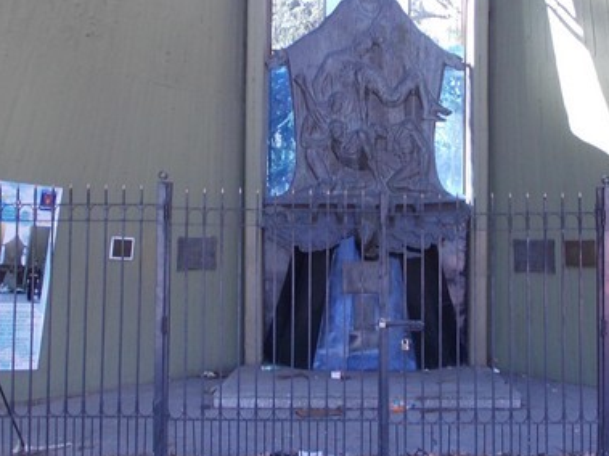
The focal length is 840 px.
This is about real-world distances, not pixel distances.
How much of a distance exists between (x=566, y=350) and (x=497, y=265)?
1659 mm

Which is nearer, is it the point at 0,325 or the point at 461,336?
the point at 0,325

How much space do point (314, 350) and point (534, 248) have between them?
3414mm

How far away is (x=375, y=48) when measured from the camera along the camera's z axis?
12.0 meters

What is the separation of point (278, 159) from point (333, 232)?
1.37 meters

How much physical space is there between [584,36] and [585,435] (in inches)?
214

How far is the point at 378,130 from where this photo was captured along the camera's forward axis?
39.2 ft

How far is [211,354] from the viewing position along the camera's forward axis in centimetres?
1199

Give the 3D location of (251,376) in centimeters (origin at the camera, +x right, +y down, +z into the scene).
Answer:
(-68, 191, 1096)

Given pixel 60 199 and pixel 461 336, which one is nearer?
pixel 60 199

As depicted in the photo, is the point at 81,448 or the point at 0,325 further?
the point at 0,325

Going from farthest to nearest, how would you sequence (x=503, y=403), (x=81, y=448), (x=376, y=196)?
(x=376, y=196), (x=503, y=403), (x=81, y=448)

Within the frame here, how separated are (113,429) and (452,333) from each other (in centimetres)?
541

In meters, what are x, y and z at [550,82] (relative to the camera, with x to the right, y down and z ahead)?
(3.41, -2.02, 11.45)

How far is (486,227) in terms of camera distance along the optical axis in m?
11.9

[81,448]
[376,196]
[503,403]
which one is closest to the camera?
[81,448]

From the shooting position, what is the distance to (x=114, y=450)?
7762 millimetres

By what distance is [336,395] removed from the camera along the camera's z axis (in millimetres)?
9797

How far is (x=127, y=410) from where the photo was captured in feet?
31.4

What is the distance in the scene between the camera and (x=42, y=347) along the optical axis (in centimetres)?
982

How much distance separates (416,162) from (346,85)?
150 centimetres

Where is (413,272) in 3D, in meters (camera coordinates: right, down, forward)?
(1.60, 0.64, 12.24)

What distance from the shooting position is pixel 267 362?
12.3 metres
